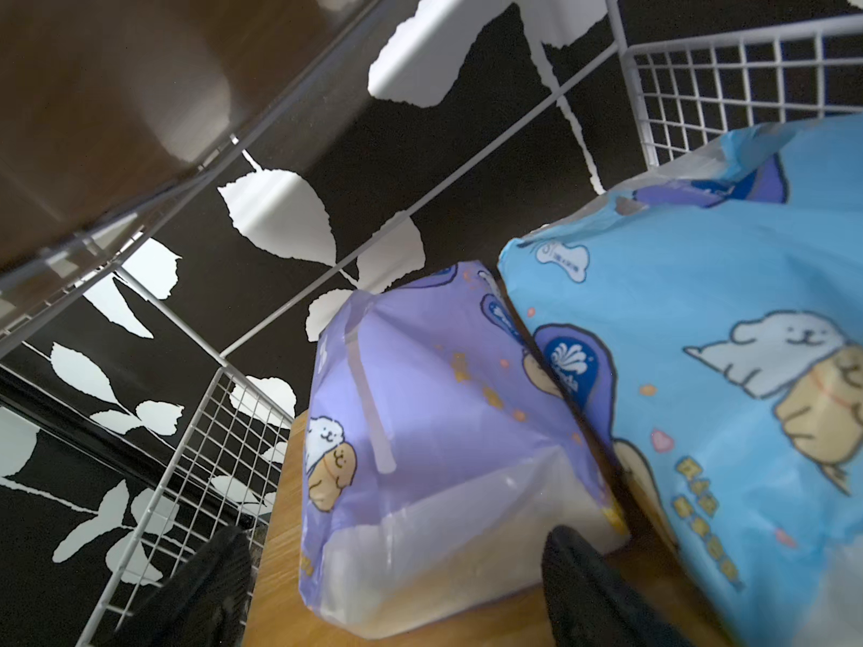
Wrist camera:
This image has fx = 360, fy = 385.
Operator: If the camera were centred on the lilac pack @ x=462, y=423 and should pan to centre the light blue pack @ x=714, y=304, which pan direction would be an error, right or left? Answer in JSON.
Robot: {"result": "left"}
Operator: Looking from the camera, where would a wedge on the lilac pack @ x=462, y=423 stop it from drifting sideways into the light blue pack @ x=714, y=304, left or right? Answer in JSON.
Robot: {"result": "right"}
